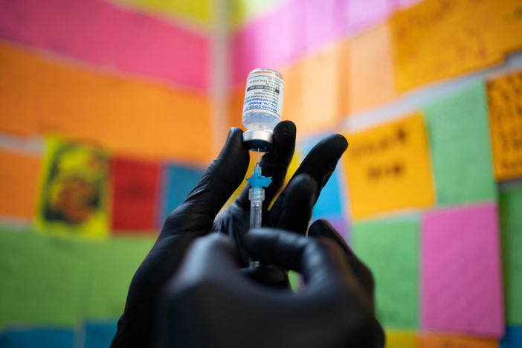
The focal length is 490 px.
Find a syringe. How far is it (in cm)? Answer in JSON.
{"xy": [257, 198], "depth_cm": 27.3}
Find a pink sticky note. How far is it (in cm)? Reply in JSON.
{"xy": [462, 271], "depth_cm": 32.5}
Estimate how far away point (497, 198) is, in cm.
31.7
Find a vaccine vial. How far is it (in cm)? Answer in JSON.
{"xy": [262, 108], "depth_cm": 26.7}
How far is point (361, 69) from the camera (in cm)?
40.7
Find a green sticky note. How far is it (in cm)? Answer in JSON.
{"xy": [460, 146], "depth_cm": 33.8}
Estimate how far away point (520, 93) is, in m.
0.313
